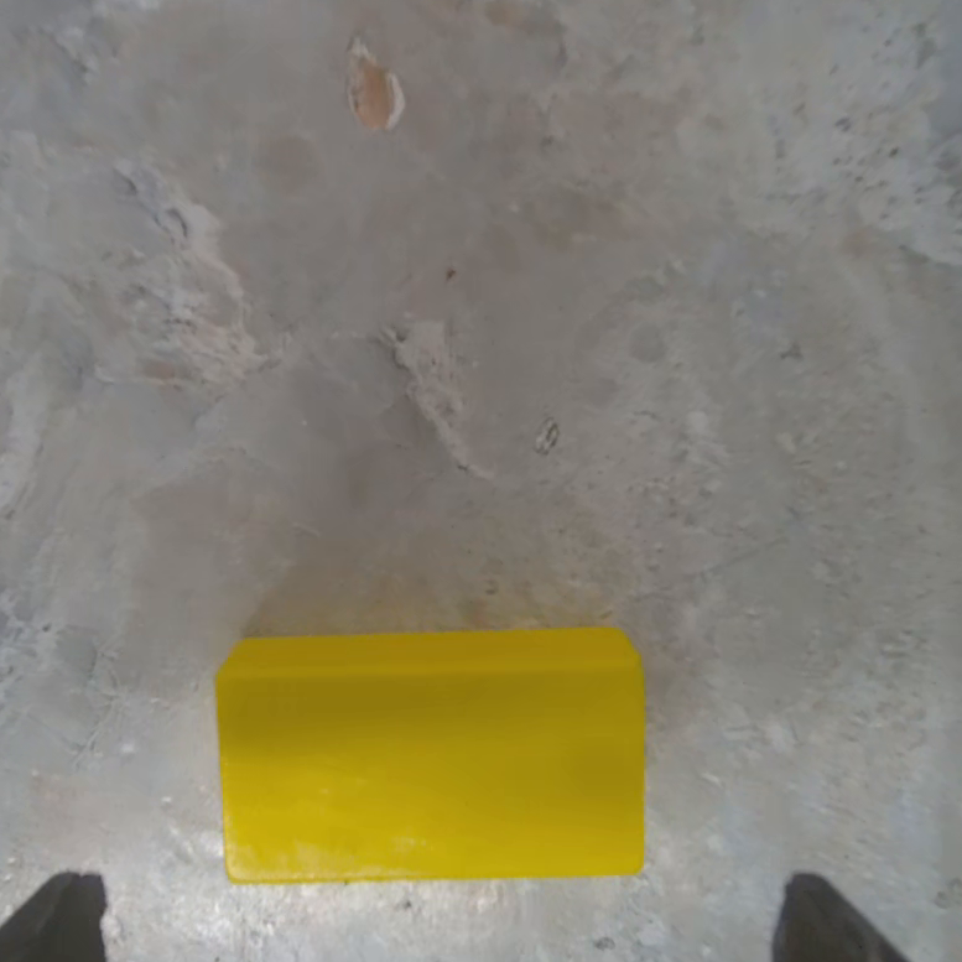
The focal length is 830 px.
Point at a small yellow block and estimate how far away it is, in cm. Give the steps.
Pixel: (431, 752)
Endpoints: (219, 763), (643, 750)
Apparent size = √((643 − 219)² + (763 − 750)²) = 424 px
Real size ≈ 5.8 cm
Depth = focal length × real size / apparent size = 830 × 5.8 / 424 = 11.4 cm
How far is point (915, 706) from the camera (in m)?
0.132
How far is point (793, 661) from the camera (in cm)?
13.1
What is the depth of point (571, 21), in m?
0.123
